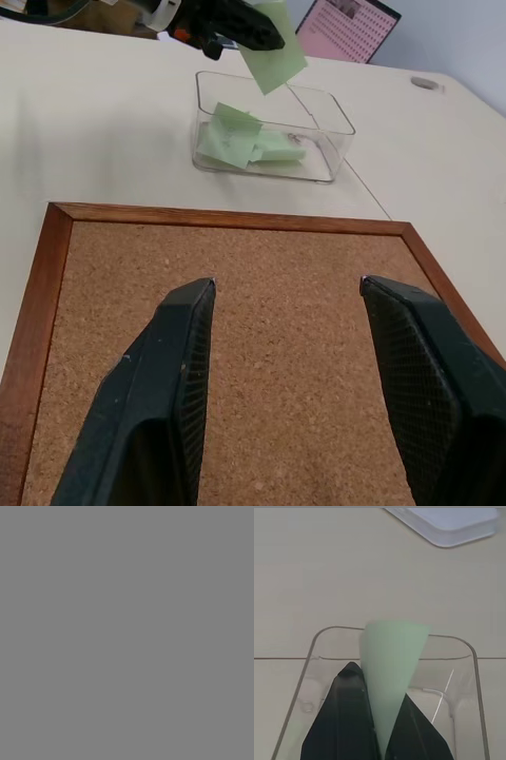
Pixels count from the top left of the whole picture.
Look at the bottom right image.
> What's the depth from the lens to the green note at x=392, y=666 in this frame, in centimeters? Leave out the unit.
7.8
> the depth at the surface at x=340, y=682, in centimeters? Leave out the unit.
8.0
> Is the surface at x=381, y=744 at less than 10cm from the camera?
yes
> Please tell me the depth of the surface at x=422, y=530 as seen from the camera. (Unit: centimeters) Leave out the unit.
40.9
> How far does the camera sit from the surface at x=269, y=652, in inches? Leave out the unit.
9.9
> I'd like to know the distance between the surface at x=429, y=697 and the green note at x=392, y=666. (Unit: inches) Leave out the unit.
6.2
